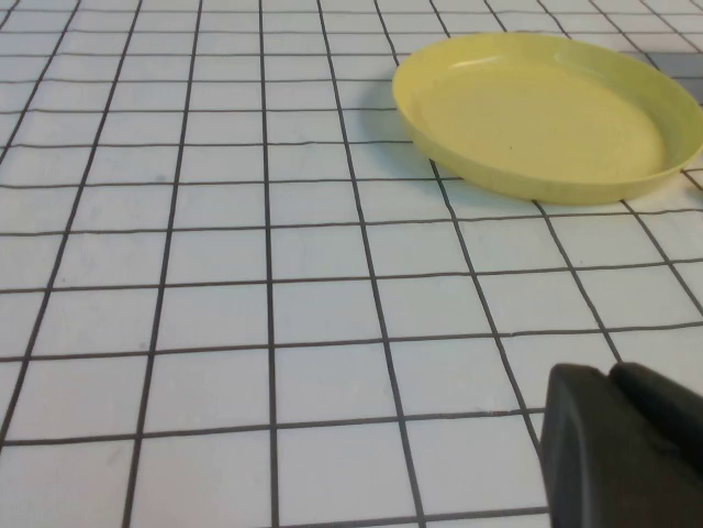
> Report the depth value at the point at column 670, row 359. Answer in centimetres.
28.0
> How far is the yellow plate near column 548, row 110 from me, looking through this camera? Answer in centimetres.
43.5
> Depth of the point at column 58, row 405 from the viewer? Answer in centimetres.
25.7
